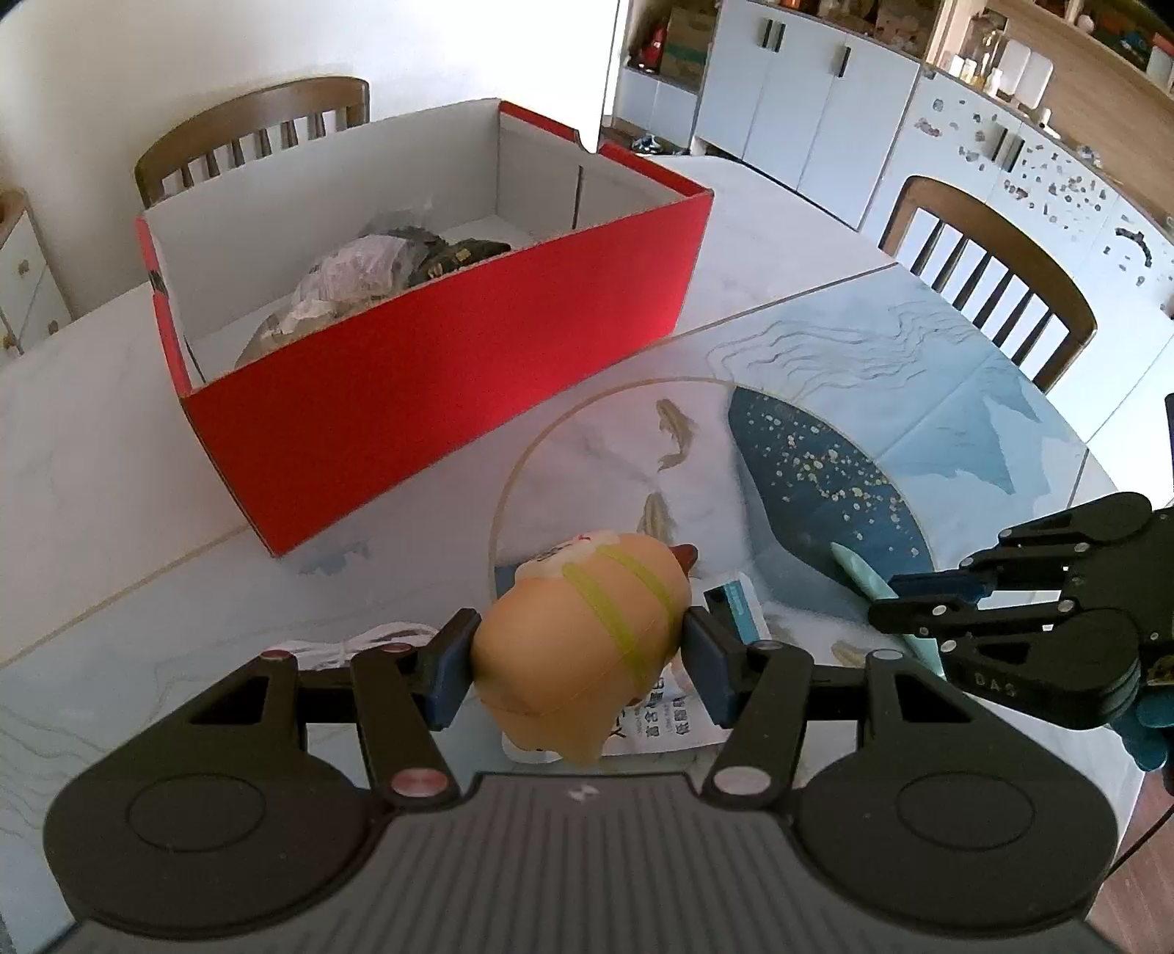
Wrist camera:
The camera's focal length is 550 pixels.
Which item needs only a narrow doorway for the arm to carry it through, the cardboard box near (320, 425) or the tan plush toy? the tan plush toy
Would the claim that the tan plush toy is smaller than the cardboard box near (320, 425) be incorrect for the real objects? no
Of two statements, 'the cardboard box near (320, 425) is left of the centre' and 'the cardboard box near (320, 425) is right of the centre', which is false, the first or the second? the second
